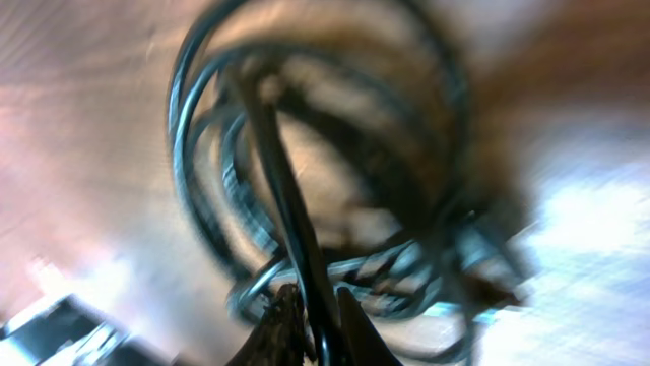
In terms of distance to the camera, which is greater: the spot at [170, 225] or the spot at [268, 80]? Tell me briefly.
My answer is the spot at [170, 225].
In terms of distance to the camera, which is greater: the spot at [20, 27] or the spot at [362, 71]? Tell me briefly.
My answer is the spot at [20, 27].
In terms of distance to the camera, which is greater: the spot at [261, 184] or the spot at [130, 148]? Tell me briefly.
My answer is the spot at [130, 148].
